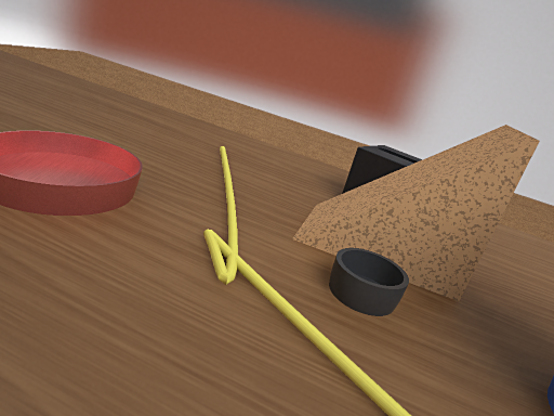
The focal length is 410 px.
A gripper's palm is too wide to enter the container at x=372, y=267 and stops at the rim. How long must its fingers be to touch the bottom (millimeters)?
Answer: about 15 millimetres
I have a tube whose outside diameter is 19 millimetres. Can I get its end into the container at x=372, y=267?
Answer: yes
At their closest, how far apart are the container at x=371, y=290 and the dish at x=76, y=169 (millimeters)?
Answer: about 126 millimetres
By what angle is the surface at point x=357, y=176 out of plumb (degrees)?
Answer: about 0°
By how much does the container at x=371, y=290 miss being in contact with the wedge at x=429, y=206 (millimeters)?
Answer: about 15 millimetres
